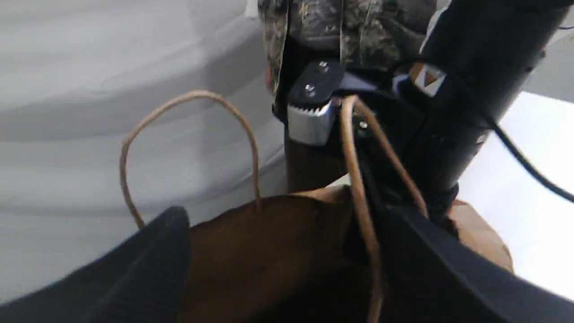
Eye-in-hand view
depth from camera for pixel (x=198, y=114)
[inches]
45.6in.
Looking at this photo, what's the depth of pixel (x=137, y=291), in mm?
84mm.
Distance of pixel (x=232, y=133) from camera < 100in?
Yes.
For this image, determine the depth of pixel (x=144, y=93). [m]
1.022m.
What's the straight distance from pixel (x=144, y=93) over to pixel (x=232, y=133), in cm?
31.5cm.
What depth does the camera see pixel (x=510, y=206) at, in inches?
20.7in.
